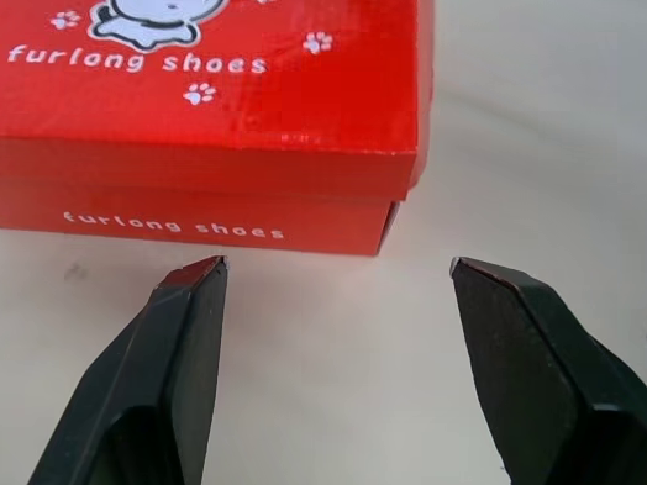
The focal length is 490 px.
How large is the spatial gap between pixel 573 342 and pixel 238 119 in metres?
0.117

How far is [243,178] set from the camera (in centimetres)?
16.5

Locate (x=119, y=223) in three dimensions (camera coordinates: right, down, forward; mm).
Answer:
(-91, -8, 211)

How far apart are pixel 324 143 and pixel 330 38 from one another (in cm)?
4.4

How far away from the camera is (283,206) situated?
18.5cm

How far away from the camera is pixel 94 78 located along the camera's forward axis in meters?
0.159

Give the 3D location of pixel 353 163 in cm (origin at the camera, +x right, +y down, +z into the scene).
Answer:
(0.9, -2.5, 15.5)

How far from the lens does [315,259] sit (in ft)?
0.738

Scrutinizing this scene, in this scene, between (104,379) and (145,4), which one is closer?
(104,379)

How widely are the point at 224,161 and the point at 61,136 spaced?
5.2 cm

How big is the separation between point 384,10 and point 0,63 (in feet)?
0.445

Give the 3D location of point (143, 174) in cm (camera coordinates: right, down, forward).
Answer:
(-6.3, -2.4, 16.7)

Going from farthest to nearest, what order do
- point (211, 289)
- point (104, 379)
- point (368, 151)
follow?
point (368, 151)
point (211, 289)
point (104, 379)

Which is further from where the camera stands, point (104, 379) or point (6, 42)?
point (6, 42)

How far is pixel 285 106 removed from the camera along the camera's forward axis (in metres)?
0.155

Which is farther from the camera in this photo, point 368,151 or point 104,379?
point 368,151

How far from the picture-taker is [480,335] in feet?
0.295

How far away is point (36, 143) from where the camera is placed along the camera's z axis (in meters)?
0.153

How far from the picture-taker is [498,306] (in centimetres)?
8.3

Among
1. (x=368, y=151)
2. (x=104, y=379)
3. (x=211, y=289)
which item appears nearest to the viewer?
(x=104, y=379)

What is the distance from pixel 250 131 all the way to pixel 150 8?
0.069 metres

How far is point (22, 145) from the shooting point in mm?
154

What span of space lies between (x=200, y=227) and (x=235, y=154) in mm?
65
